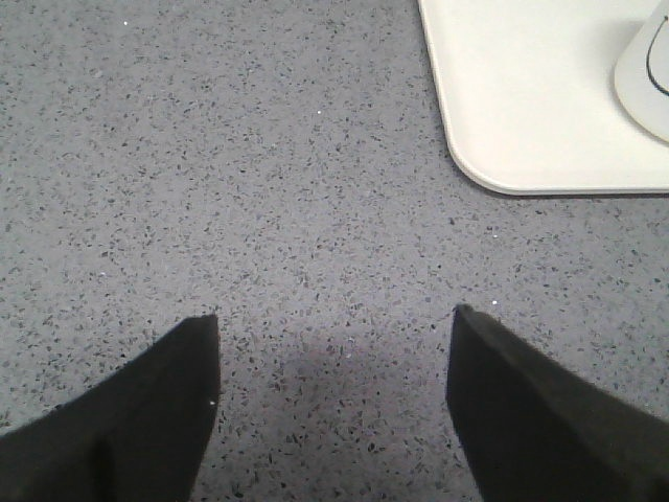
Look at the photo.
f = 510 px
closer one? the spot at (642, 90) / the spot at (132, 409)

spot at (132, 409)

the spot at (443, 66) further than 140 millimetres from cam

yes

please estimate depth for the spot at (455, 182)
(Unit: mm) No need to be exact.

284

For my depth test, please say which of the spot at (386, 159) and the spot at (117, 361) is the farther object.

spot at (386, 159)

